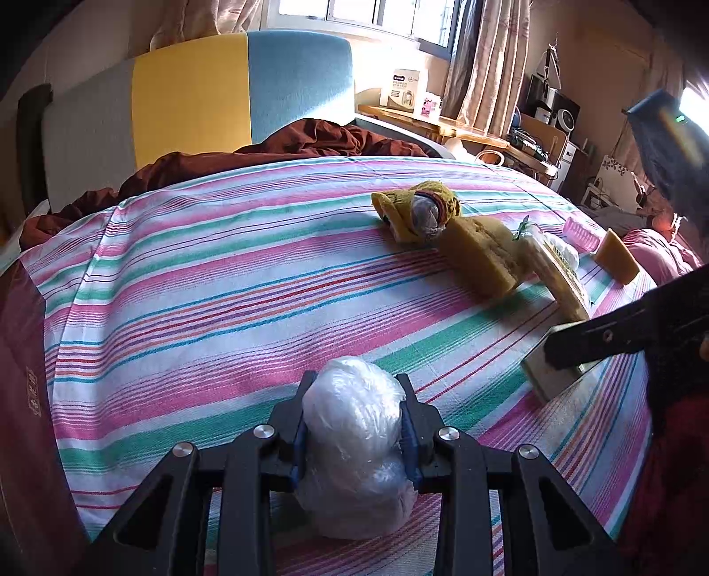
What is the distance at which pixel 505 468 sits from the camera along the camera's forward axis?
0.202ft

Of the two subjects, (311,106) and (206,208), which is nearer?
(206,208)

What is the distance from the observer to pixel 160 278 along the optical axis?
0.525ft

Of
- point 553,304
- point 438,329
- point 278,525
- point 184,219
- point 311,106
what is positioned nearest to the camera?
point 278,525

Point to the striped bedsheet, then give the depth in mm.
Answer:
[200,288], 158 mm

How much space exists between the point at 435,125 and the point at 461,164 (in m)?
0.438

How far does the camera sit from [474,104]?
3.635ft

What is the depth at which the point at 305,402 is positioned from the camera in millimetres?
86

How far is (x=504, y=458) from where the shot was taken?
65mm

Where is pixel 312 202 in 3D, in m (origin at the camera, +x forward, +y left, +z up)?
(0.258, 0.040, 0.108)

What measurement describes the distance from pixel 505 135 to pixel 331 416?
187.5 centimetres

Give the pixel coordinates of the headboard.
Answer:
[191,98]

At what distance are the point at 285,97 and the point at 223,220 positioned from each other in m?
0.745

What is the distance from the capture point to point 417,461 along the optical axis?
0.070 m

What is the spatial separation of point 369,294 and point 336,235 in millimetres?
72

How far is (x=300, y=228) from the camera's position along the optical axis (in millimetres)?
219

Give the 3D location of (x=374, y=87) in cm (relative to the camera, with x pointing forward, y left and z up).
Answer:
(100.7, -10.9, 109.2)

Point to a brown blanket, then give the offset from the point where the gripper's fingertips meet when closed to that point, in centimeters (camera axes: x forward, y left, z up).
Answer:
(288,142), offset (31.5, 12.4, 35.9)

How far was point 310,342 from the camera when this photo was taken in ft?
0.466

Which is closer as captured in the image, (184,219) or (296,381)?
(296,381)
